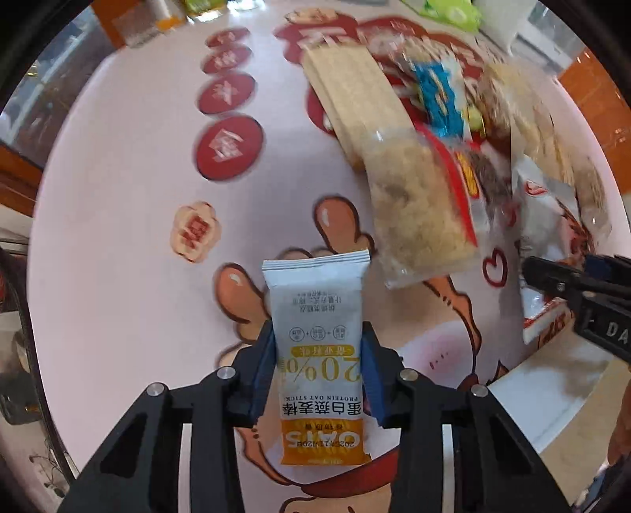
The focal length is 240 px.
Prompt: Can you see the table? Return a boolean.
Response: true

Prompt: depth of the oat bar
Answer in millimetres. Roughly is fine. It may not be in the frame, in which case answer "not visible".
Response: 99

